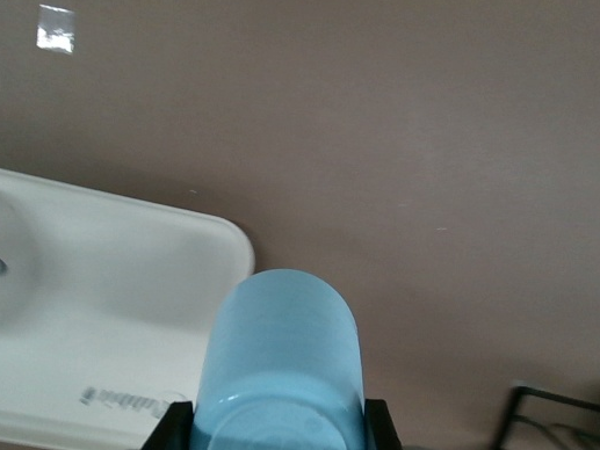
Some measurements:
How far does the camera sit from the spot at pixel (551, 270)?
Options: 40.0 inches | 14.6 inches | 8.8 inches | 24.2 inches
14.6 inches
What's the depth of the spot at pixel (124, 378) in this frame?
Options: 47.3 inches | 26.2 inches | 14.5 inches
14.5 inches
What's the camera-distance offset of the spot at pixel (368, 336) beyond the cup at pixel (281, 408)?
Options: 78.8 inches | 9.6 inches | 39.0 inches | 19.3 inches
9.6 inches
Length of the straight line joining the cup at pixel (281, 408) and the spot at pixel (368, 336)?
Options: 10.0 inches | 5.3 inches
10.0 inches
